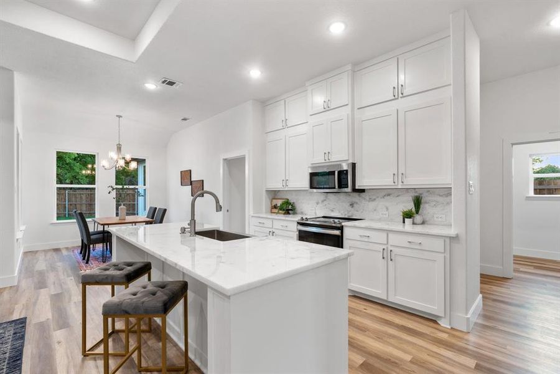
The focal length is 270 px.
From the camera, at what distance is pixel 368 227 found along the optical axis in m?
3.04

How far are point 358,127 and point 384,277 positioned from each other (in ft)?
5.97

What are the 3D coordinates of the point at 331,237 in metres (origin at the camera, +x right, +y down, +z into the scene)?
(0.64, 0.62, 3.34)

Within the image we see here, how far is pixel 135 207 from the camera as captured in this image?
7746 mm

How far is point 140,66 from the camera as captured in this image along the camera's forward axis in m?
3.50

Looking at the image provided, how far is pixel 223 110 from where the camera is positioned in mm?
5449

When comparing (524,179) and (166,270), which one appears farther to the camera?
(524,179)

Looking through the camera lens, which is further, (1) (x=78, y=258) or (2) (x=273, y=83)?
(1) (x=78, y=258)

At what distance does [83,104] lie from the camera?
5105 millimetres

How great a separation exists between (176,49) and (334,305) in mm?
3108

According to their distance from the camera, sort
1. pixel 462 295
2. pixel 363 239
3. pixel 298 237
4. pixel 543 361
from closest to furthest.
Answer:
pixel 543 361 < pixel 462 295 < pixel 363 239 < pixel 298 237

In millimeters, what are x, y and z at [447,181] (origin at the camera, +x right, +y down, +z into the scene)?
(1668, -59, 2707)

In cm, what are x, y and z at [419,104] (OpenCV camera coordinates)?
(150, -88, 291)

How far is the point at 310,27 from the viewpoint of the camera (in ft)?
8.89

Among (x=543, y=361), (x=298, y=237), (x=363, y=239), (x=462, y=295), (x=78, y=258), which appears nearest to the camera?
(x=543, y=361)

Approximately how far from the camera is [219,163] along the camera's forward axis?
5.64 metres

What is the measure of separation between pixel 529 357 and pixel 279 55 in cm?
368

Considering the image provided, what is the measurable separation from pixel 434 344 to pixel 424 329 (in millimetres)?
245

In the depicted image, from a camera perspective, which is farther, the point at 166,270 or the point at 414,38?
the point at 414,38

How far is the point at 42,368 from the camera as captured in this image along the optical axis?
6.52ft

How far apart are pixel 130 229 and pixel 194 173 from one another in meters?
4.02

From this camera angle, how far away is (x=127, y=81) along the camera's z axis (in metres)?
4.02

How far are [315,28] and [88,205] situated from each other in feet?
22.1
